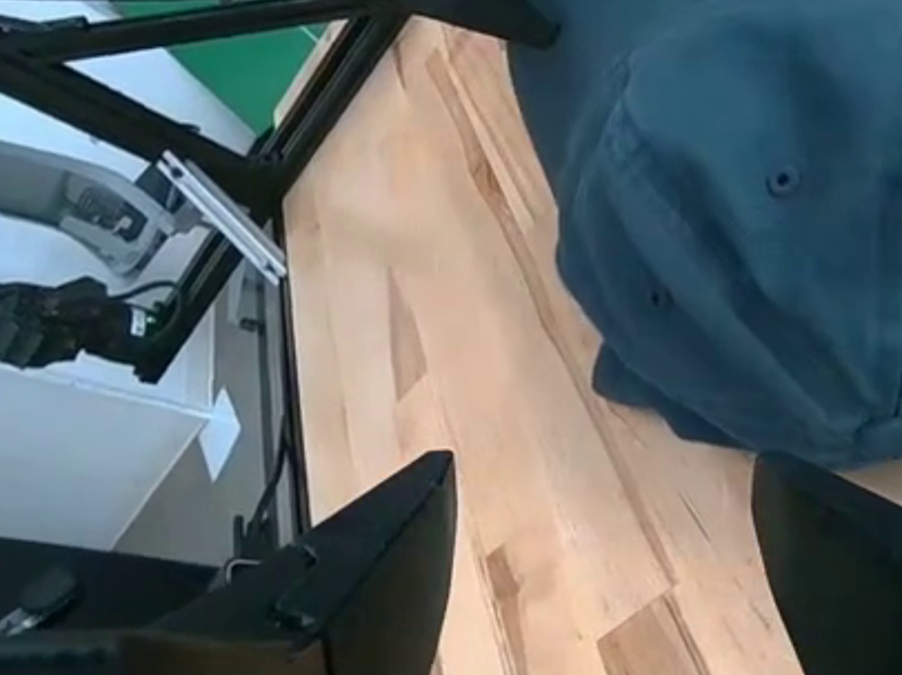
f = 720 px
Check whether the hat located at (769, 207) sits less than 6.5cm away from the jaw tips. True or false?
false
